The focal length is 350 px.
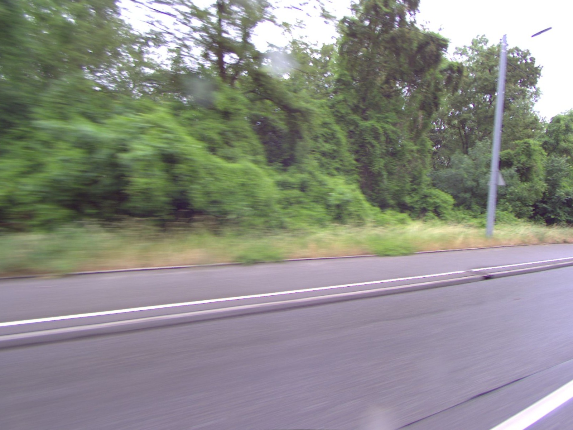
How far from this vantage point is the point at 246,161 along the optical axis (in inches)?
446

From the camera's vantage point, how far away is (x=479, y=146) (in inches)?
979

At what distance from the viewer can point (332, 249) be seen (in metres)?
9.89

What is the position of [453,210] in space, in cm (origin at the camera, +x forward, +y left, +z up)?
(2410, -1172, 34)

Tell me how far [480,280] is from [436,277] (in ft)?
4.16

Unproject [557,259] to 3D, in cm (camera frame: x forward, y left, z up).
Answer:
(1144, -918, -144)

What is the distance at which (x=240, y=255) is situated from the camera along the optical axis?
27.5 ft

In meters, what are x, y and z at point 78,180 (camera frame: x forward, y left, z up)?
(9.28, 5.27, 0.85)

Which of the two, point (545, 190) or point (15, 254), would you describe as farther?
point (545, 190)

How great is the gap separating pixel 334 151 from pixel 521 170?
53.2 ft

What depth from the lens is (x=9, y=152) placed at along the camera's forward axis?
9593mm

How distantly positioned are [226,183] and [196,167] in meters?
1.20

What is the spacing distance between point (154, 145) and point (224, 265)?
10.5 ft

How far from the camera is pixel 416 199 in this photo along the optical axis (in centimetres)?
2274

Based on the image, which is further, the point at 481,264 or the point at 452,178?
the point at 452,178

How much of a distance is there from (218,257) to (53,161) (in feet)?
16.1

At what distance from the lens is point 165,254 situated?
7.95 meters

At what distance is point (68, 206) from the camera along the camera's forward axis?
9403 mm

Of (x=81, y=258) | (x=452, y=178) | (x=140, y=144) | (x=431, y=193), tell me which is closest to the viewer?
(x=81, y=258)

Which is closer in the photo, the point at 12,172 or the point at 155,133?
the point at 155,133

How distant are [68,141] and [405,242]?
32.3ft

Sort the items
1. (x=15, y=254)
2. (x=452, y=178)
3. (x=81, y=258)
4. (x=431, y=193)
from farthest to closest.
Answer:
1. (x=452, y=178)
2. (x=431, y=193)
3. (x=81, y=258)
4. (x=15, y=254)

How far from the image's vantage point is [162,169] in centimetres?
898
